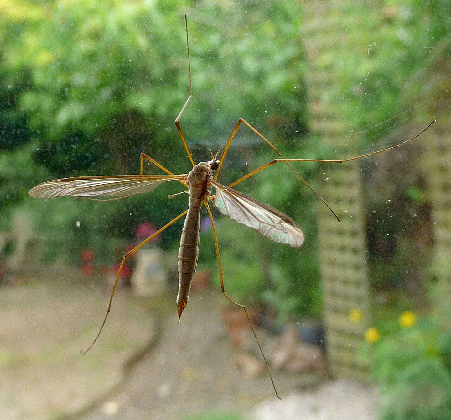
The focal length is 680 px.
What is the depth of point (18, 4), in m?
0.120
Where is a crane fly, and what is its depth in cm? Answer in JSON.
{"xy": [199, 198], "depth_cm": 10.0}
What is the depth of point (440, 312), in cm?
13.3
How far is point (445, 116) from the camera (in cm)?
10.4
